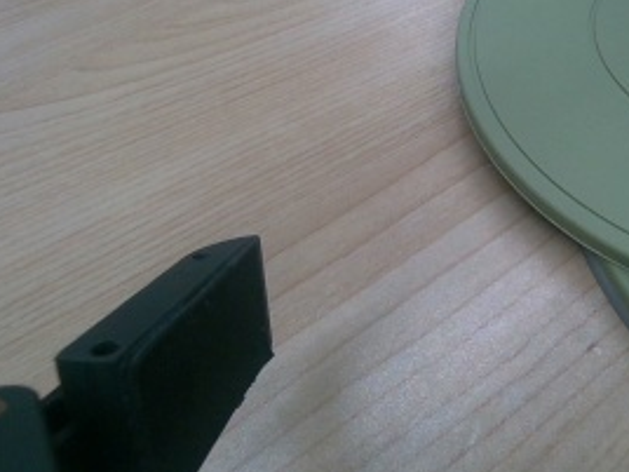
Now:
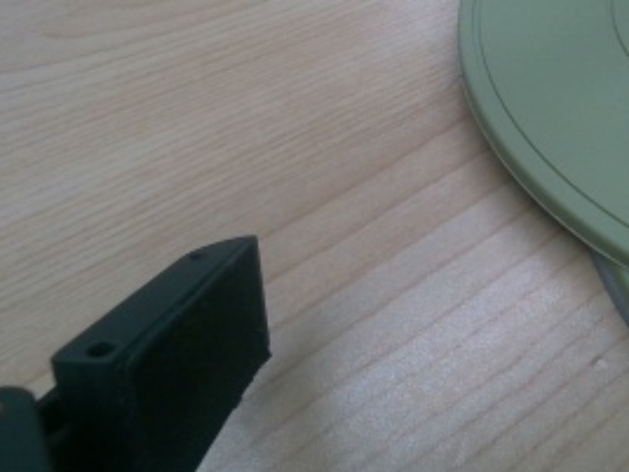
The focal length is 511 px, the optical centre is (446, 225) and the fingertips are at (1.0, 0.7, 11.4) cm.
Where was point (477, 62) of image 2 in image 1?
[475, 83]
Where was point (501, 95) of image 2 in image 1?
[498, 112]
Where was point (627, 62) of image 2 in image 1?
[612, 79]
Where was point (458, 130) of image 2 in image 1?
[460, 145]
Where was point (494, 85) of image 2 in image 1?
[490, 104]
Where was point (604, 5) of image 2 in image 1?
[589, 28]
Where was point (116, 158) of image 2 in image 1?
[147, 179]
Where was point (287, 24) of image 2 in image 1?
[299, 53]
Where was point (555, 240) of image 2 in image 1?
[551, 242]
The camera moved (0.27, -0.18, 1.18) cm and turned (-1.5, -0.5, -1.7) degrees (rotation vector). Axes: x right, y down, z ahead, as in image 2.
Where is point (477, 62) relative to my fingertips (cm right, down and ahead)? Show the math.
Match in image 1: (475, 83)
Lens distortion: small
Corrected for the turn = (475, 83) rotated by (1.5, 0.5, 1.7) degrees = (484, 69)
Disparity in x = 484 − 477 = 7 px, too small to triangulate
Depth ≈ 11.4 cm
Right of the camera = (x − centre x) × depth ÷ focal length = (477 − 446) × 11.4 ÷ 511 = 0.7 cm
Down from the camera = (y − centre y) × depth ÷ focal length = (62 − 225) × 11.4 ÷ 511 = -3.6 cm
From the fingertips = (right, down, depth) − fingertips = (0.7, -3.6, 11.4) − (1.0, 0.7, 11.4) = (-0.3, -4.3, 0.0) cm
Is that point where the fingertips would close? no
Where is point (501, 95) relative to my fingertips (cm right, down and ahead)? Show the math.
Match in image 1: (498, 112)
Lens distortion: small
Corrected for the turn = (498, 112) rotated by (1.5, 0.5, 1.7) degrees = (506, 99)
Disparity in x = 506 − 501 = 5 px, too small to triangulate
Depth ≈ 10.6 cm
Right of the camera = (x − centre x) × depth ÷ focal length = (501 − 446) × 10.6 ÷ 511 = 1.1 cm
Down from the camera = (y − centre y) × depth ÷ focal length = (95 − 225) × 10.6 ÷ 511 = -2.7 cm
From the fingertips = (right, down, depth) − fingertips = (1.1, -2.7, 10.6) − (1.0, 0.7, 11.4) = (0.1, -3.4, -0.8) cm
Is that point where the fingertips would close? no
